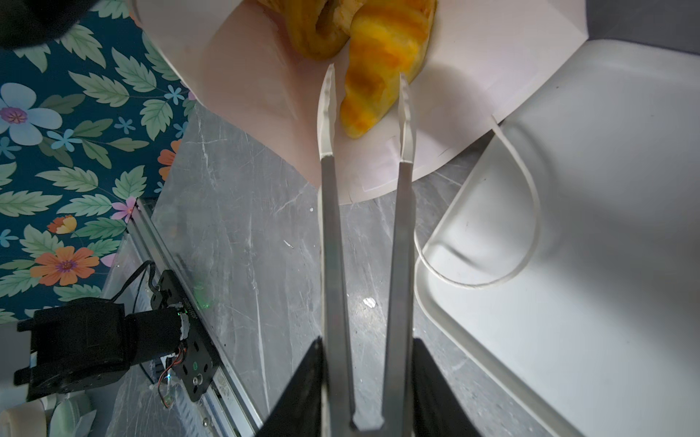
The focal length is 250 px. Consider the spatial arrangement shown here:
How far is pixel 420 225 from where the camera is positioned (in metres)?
0.222

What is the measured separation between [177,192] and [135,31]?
0.870 feet

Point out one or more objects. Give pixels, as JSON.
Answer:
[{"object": "bag", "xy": [264, 75]}]

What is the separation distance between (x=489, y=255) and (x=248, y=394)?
0.319 m

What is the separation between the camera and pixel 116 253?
1.804ft

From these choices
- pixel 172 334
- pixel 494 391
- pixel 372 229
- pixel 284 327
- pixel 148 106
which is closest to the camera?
pixel 494 391

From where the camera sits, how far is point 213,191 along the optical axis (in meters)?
0.397

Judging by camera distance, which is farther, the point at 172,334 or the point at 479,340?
the point at 172,334

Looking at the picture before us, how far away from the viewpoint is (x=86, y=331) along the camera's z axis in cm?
27.3

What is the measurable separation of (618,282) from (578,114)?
0.108 metres

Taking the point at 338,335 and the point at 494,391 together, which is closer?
the point at 338,335

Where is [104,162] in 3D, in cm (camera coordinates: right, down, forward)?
(-50.5, -8.8, 47.3)

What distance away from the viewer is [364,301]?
0.792 ft

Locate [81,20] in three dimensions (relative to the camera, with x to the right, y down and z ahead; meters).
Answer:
(-0.444, -0.276, 0.382)

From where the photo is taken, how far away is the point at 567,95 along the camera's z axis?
0.176 meters

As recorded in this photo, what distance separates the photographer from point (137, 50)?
1.435ft

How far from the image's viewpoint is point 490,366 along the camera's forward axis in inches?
6.94

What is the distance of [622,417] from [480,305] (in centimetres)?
9.1
